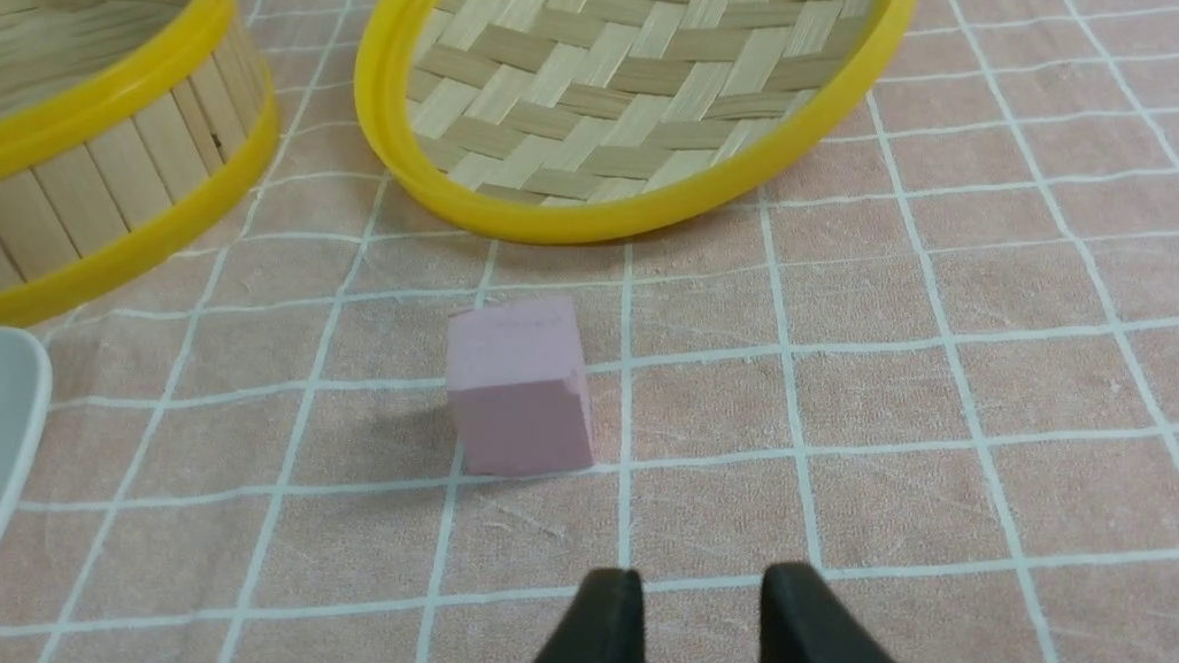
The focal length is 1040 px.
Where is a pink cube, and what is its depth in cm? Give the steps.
Position in the image: (521, 384)
Opposite edges: (507, 304), (526, 474)
Size in the image = √((526 - 507)² + (474 - 304)²) = 171 px
True size ≈ 4.7 cm
Distance from the camera = focal length · true size / size in the image = 1040 · 4.7 / 171 = 28.6 cm
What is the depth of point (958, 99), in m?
0.408
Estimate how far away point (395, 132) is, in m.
0.411
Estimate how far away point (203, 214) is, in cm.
39.1
